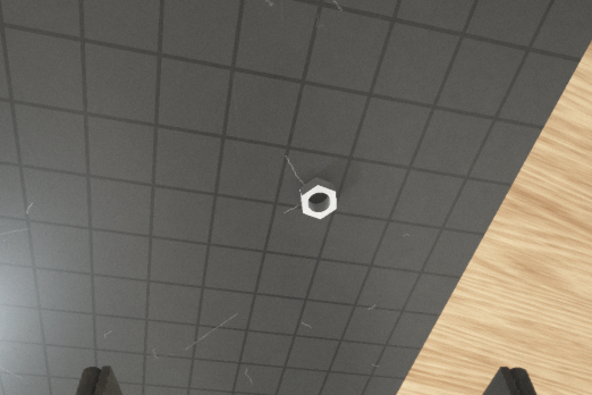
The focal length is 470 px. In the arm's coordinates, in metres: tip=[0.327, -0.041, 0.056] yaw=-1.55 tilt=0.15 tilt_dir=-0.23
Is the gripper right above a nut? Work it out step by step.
Nut: at (321, 207)
Spot straight below the gripper: (278, 174)
Error right in the image ≈ 0.021 m
Error up in the image ≈ -0.015 m
Image right, in the arm's axes = (cos(yaw), sin(yaw)) = (cos(-1.55), sin(-1.55)) = (0.021, -1.000)
Image up, in the arm's axes = (-sin(yaw), cos(yaw)) = (1.000, 0.021)
Move = error right * image right + error up * image up = 0.021 * (0.021, -1.000) + (-0.015) * (1.000, 0.021) = (-0.015, -0.021) m
Target = tip + move = (0.327, -0.041) + (-0.015, -0.021) = (0.312, -0.062) m
Distance to move = sqrt((-0.015)^2 + (-0.021)^2) = 0.026 m
Lined up (within 0.02 m)? 0.026 >= 0.02, so no
